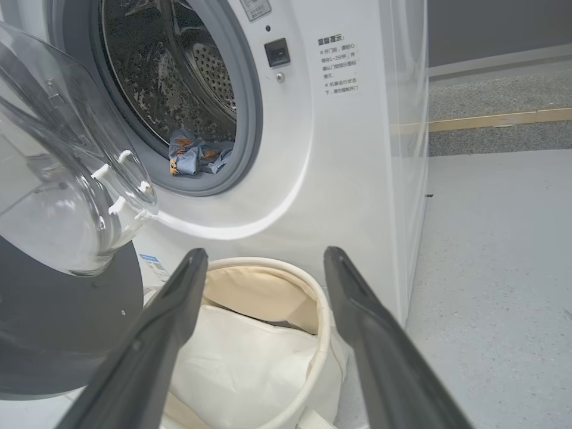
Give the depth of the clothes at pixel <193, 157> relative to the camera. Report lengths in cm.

About 49.5 cm.

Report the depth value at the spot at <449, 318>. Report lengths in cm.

It's roughly 53.0 cm from the lens.

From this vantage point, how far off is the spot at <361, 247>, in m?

The camera is 0.380 m from the spot at <361, 247>.

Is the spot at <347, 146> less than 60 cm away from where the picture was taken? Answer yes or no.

yes

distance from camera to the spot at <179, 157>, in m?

That's 0.500 m.

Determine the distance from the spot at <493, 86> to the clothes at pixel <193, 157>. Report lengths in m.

approx 0.924 m

